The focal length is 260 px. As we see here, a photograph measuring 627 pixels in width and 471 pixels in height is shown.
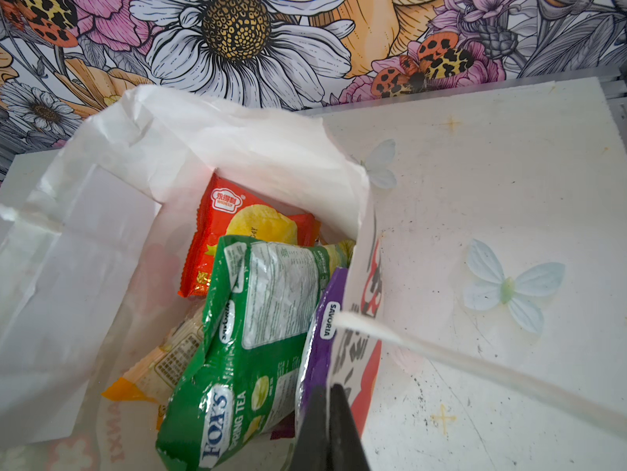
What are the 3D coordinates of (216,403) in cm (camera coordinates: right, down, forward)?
(-4.7, 7.6, 12.7)

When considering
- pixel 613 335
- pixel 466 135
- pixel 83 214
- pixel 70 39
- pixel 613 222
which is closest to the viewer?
pixel 83 214

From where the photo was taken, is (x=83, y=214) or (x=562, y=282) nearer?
(x=83, y=214)

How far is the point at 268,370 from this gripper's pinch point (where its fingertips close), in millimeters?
58

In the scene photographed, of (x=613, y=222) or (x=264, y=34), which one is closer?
(x=613, y=222)

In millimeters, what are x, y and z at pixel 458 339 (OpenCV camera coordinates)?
(169, 113, 291)

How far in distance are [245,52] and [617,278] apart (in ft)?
1.809

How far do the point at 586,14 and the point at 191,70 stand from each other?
56.0cm

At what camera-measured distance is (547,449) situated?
0.238 meters

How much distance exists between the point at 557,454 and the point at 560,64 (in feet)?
1.612

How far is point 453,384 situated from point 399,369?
0.190 ft

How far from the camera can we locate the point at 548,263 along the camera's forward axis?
0.296 m

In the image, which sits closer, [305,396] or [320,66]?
[305,396]

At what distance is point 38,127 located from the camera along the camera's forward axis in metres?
0.597

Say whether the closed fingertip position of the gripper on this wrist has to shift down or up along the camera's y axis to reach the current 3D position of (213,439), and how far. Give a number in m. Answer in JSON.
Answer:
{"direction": "down", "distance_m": 0.037}

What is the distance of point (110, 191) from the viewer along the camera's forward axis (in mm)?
179

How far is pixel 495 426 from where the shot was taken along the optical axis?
0.254 m

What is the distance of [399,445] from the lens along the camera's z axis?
0.269m

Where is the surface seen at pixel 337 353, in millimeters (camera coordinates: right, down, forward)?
(9, 39, 90)

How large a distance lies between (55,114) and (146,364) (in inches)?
24.87

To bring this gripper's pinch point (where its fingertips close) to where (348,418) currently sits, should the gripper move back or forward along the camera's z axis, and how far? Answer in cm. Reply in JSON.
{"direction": "back", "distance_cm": 2.1}

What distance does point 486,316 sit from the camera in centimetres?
29.2

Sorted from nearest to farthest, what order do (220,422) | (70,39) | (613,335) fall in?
(220,422), (613,335), (70,39)

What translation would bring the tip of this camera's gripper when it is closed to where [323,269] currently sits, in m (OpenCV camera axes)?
(0.003, -0.033, 0.082)

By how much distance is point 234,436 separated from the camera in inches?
5.06

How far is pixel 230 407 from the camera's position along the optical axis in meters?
0.127

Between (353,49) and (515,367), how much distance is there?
44.1 centimetres
